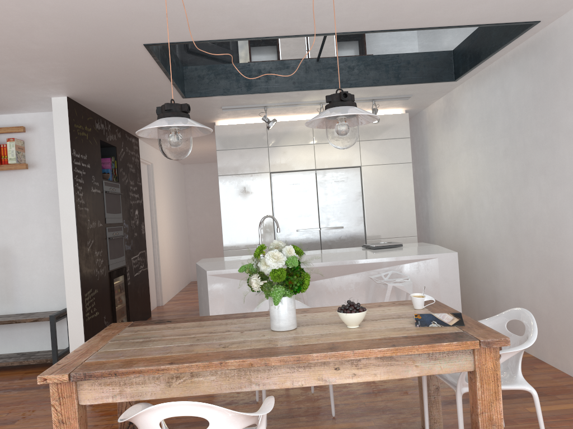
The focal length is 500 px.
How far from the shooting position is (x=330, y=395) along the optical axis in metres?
3.12

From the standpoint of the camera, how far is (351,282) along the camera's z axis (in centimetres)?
425

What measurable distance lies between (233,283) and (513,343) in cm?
228

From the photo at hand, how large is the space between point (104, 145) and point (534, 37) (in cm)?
445

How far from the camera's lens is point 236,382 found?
203cm

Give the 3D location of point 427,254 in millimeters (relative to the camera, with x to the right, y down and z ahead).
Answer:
(1196, 340, 4218)

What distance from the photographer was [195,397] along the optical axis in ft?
12.0

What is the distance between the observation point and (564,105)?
3.40 m

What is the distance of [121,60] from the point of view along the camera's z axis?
3.62 m

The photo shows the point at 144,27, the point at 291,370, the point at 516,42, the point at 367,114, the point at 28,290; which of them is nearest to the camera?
the point at 291,370

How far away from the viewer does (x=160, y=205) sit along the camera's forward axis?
813cm

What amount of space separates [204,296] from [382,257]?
1.57 meters

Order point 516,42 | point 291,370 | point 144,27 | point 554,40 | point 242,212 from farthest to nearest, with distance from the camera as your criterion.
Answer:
point 242,212 > point 516,42 > point 554,40 > point 144,27 > point 291,370

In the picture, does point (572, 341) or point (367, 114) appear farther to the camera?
point (572, 341)

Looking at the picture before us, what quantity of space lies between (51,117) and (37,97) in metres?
0.59

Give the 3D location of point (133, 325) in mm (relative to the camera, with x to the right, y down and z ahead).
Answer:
(-861, 628, 2792)

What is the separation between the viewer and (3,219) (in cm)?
501

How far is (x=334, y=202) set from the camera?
6.12 m

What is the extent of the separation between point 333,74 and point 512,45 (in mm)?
1632

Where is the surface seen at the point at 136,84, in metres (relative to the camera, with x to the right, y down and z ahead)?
(-1.29, -1.12, 4.27)

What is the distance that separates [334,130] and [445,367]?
1.18m

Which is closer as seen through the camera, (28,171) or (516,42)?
(516,42)

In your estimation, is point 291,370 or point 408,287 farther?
point 408,287
